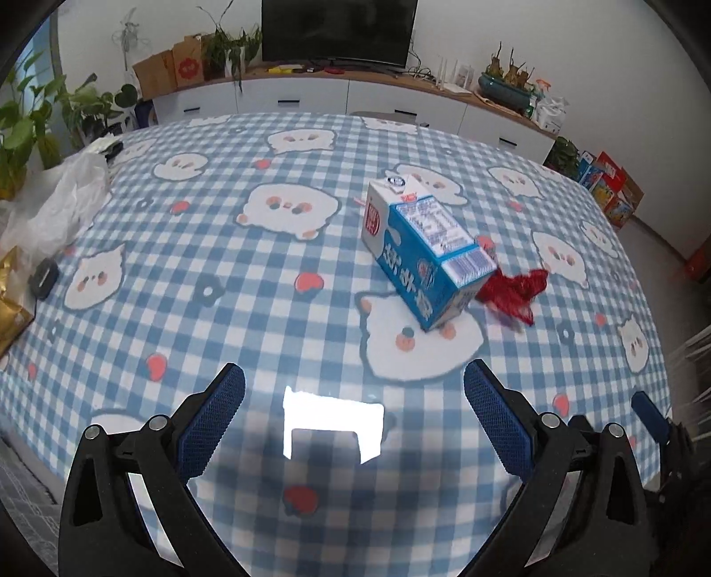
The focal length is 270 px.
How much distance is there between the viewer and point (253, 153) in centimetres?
32.4

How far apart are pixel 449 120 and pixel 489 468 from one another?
4.637ft

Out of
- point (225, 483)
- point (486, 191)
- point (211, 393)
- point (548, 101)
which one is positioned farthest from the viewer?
point (548, 101)

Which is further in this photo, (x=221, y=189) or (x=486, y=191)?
(x=486, y=191)

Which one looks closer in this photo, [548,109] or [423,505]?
[423,505]

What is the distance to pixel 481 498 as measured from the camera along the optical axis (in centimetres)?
13.8

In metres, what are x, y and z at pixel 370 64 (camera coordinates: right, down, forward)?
(0.088, -1.132, 1.010)

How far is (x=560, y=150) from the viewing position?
1.12 meters

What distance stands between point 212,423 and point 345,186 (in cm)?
27.4

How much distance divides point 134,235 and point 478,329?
1.210ft

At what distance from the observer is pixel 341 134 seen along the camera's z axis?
369 millimetres

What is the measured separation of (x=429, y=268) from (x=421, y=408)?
0.10m

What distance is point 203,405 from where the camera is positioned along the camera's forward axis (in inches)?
2.99

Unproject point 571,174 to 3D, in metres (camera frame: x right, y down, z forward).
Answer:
(1.372, -0.738, 1.186)

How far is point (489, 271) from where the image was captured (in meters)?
0.16

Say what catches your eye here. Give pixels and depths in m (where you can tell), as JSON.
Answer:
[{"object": "checked tablecloth", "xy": [249, 284], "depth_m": 0.215}, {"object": "crumpled red net", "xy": [516, 291]}, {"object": "white plastic bag", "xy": [62, 209]}]

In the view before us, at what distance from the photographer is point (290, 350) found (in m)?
0.19

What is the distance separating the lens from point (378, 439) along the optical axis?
162 millimetres
